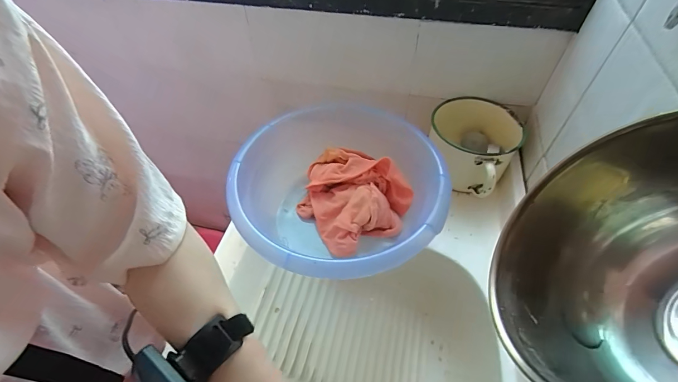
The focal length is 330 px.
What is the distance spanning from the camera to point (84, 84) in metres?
0.250

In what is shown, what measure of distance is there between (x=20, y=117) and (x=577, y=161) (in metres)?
0.350

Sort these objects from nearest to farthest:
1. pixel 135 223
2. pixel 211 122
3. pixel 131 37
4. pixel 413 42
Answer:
pixel 135 223, pixel 413 42, pixel 131 37, pixel 211 122

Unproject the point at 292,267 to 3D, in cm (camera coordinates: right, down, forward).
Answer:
(-5.4, 8.9, 38.6)

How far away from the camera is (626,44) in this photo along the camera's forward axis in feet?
1.187

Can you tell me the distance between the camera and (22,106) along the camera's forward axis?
19.2 centimetres

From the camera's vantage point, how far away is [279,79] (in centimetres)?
68.1

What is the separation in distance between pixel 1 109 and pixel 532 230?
349mm

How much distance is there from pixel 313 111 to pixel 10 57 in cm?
41.6

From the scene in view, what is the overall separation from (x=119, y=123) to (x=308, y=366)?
1.286 feet

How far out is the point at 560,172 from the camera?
9.16 inches

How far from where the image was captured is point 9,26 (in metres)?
0.190

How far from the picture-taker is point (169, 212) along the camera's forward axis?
31.1 cm

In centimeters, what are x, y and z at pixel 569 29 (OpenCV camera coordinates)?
(32.7, -22.9, 46.8)

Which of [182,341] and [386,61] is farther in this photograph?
[386,61]

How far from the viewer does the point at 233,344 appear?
29.6 centimetres

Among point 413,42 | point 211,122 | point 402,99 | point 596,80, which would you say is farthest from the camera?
point 211,122

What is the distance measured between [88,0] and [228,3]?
0.315 meters

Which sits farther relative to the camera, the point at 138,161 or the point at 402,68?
the point at 402,68

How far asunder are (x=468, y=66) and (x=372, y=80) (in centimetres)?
16.8

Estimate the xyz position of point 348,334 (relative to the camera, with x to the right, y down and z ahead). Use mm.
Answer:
(14, 224, 515)

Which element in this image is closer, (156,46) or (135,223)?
(135,223)

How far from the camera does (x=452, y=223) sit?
0.551m
